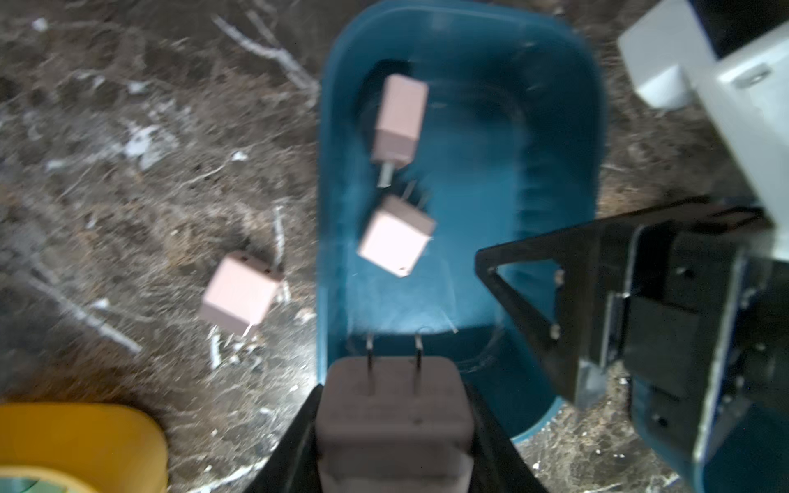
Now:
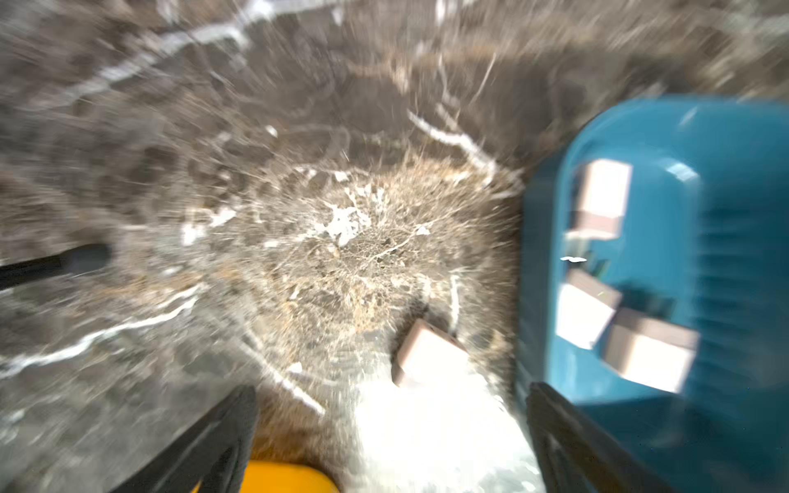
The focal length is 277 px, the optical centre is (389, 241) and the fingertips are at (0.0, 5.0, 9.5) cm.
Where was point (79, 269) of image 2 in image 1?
out of view
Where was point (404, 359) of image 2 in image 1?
[207, 292]
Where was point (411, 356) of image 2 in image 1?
[212, 285]
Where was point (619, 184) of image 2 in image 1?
[416, 103]
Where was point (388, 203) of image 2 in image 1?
[197, 123]
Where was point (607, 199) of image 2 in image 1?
[404, 119]
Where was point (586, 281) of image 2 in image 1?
[398, 206]
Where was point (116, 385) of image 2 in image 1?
out of view
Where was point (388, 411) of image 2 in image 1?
[212, 346]
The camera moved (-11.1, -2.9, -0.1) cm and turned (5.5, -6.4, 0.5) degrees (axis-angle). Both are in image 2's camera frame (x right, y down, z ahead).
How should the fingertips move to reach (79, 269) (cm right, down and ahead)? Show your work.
Match in image 1: out of view, so can't triangulate
Depth by eye ≈ 19.5 cm
Right of the camera ≈ -22.0 cm
Down from the camera ≈ 1.9 cm
Offset = (right, down, depth) - fingertips = (-22.0, 1.9, 19.5) - (0.0, 5.0, 9.5) = (-22.0, -3.1, 10.0) cm
Between the fingers? no
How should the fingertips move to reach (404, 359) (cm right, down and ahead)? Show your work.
Match in image 1: (207, 292)
Lens distortion: small
With the camera's turn undone = (207, 292) rotated by (-5.5, 6.4, -0.5) degrees = (246, 317)
Parallax in x = 246 - 404 = -158 px
Pixels from centre = 246 - 389 = -143 px
Depth = (focal length · move right - pixels from centre · move ahead) / parallax = (277 · (-11.1) - (-143) · (-0.1)) / (-158) = (-3074.7 - 14.3) / (-158) = -3089 / (-158) = 19.6 cm
Right of the camera ≈ 1.0 cm
Down from the camera ≈ 7.8 cm
Offset = (right, down, depth) - fingertips = (1.0, 7.8, 19.6) - (0.0, 5.0, 9.5) = (1.0, 2.8, 10.1) cm
Between the fingers? no
